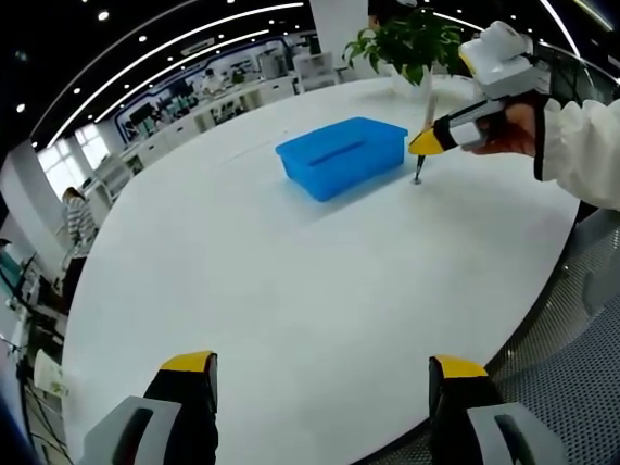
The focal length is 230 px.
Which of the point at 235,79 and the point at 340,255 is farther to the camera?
the point at 235,79

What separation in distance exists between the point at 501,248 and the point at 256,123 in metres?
0.76

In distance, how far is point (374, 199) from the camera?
0.895 feet

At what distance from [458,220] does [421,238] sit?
2.20 inches

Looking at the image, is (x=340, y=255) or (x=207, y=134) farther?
(x=207, y=134)

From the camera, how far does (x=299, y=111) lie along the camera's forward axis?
693mm

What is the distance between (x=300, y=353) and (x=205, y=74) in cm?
580.2

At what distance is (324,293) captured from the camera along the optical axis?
197 millimetres

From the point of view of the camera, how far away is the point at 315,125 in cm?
53.4

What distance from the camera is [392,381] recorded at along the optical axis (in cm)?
12.9

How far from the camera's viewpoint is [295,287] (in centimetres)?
20.9

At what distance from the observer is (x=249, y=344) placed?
0.581 ft

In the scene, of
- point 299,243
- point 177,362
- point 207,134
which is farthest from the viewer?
point 207,134

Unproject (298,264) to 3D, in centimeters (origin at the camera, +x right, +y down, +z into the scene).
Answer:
(-1.2, 3.2, 22.9)

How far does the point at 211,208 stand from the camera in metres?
0.36

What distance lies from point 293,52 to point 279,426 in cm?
553.9

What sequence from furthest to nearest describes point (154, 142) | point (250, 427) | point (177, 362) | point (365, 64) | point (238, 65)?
point (238, 65)
point (365, 64)
point (154, 142)
point (250, 427)
point (177, 362)

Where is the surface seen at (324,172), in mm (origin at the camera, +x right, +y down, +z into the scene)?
(16, -71, 262)

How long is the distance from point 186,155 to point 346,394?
32.33 inches

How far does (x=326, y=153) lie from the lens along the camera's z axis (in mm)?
370

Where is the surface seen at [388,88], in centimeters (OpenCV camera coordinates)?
(31.0, -60.4, 77.6)

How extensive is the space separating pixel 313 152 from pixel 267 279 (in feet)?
0.75

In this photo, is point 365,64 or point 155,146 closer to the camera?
point 155,146
